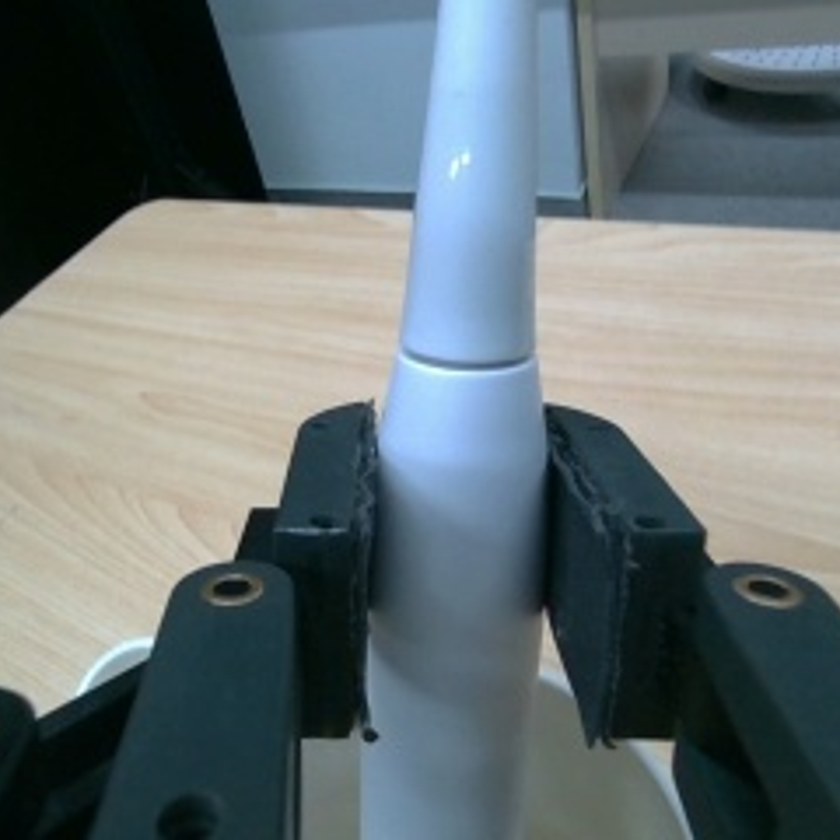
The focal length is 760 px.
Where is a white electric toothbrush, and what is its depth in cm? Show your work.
Location: (456, 586)
Edges: (384, 416), (541, 424)
Apparent span = sqrt((541 - 384)^2 + (424 - 416)^2) = 157 px
Real span: about 1.9 cm
Depth = focal length * real span / apparent span = 760 * 1.9 / 157 = 9.2 cm
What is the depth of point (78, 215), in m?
1.369
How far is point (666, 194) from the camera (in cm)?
152.6
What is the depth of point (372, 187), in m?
1.623
